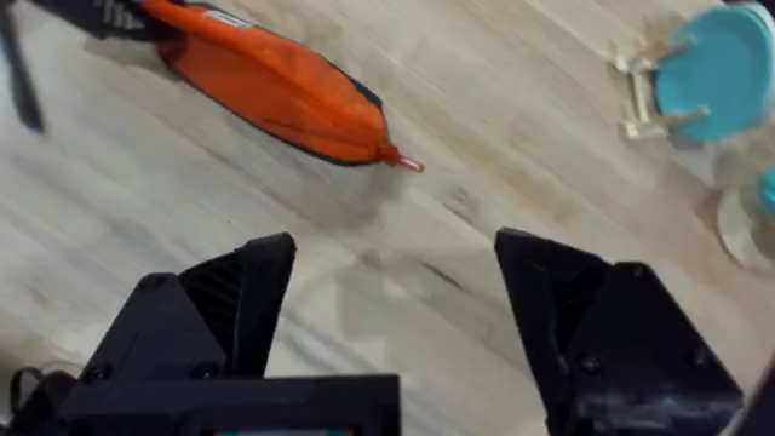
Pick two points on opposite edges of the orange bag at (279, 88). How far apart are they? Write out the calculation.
Physical size ~ 8.3 cm
Endpoints: (259, 126), (303, 47)
Size in pixels = sqrt((303 - 259)**2 + (126 - 47)**2) = 90 px
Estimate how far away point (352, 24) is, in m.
0.450
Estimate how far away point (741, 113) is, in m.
0.384
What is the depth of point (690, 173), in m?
0.475
